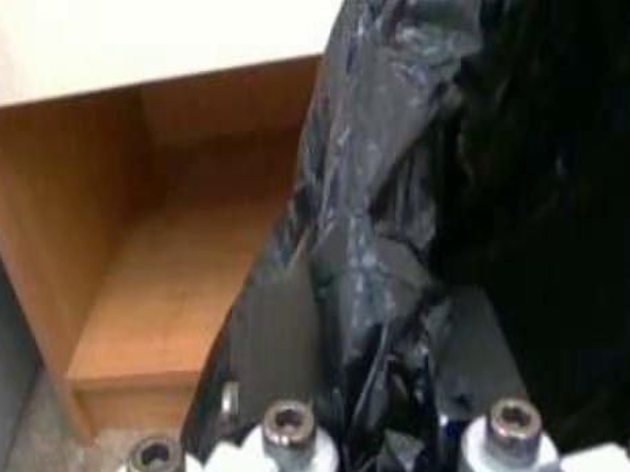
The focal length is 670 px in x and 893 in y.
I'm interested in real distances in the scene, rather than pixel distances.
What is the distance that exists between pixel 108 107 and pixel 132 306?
0.573ft

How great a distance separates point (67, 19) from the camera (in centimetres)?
42.9

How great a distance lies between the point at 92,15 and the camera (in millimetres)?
426

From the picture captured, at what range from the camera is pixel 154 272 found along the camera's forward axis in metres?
0.661

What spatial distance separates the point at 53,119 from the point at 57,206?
5.9 cm

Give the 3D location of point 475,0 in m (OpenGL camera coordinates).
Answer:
(0.032, 0.036, -0.137)

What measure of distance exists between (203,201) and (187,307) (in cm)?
13.6

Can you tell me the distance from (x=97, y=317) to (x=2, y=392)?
0.100 metres

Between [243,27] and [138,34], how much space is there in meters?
0.069

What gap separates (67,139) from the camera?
61.3 centimetres

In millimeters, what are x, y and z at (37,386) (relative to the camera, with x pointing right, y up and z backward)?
(-282, -115, -659)

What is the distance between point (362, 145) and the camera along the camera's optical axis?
12.7 cm

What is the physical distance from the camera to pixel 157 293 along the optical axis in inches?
25.15

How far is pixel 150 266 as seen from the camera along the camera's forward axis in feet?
2.195

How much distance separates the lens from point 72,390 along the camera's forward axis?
0.595 metres

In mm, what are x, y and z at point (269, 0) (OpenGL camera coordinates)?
(-29, 107, -411)

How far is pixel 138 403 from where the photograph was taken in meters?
0.602
